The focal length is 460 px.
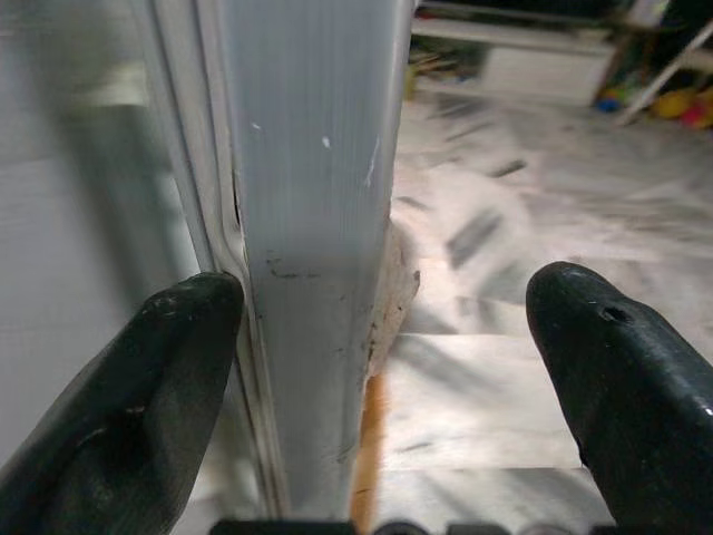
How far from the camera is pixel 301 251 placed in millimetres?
98

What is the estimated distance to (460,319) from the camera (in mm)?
1099

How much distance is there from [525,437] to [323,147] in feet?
3.112

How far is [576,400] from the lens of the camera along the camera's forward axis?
83mm

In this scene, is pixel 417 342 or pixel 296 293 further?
pixel 417 342

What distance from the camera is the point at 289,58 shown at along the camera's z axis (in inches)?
2.87

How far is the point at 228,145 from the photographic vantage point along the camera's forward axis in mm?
84

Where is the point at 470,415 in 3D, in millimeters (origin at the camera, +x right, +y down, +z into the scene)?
(222, 298, 918)

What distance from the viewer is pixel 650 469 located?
6.3cm

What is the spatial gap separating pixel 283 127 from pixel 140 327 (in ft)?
0.134

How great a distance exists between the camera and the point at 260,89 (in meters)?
0.075

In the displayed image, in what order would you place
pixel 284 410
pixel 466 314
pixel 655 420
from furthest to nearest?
pixel 466 314 → pixel 284 410 → pixel 655 420

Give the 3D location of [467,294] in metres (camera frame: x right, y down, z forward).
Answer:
(0.273, 0.069, 1.164)

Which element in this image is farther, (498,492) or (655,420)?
(498,492)

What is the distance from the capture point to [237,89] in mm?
75

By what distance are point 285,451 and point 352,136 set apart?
4.92 inches

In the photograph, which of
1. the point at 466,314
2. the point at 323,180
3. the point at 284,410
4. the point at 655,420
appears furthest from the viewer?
the point at 466,314

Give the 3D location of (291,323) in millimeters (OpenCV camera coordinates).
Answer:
(-17, 14, 113)

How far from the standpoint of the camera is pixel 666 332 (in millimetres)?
69

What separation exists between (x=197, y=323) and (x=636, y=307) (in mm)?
73

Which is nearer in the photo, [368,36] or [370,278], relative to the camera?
[368,36]

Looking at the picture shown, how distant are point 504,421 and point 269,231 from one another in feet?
3.057

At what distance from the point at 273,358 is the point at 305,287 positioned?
0.028 metres
